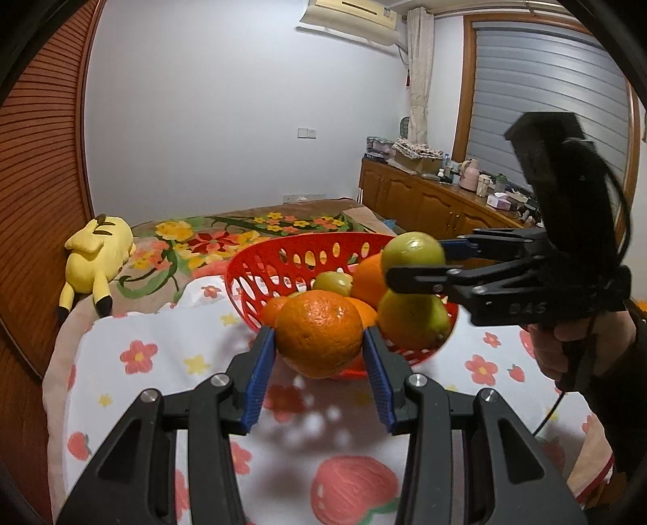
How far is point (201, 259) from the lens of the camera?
0.93m

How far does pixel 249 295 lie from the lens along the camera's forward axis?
0.26 meters

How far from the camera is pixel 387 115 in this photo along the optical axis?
2070 millimetres

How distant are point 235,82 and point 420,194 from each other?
165.4cm

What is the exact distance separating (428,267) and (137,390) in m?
0.30

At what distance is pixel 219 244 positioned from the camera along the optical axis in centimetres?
103.4

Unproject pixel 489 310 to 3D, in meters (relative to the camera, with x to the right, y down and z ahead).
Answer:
(0.081, 0.020, 0.099)

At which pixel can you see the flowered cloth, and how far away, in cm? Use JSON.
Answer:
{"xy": [134, 364], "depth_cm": 21.6}

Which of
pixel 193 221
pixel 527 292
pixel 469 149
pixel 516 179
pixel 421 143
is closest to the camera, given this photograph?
pixel 527 292

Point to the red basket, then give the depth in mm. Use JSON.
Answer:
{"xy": [259, 259], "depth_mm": 299}

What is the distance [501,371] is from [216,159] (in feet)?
6.79

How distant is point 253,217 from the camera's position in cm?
129.1

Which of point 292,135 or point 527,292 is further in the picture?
point 292,135

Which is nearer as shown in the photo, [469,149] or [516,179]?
[516,179]

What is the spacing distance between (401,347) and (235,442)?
176 mm

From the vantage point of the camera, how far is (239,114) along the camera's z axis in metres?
1.58

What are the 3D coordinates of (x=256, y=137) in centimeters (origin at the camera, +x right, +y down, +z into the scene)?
(-51.9, -105.0, 174.8)

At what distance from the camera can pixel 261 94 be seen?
5.106 feet

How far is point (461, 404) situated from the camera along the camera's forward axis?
0.07 metres
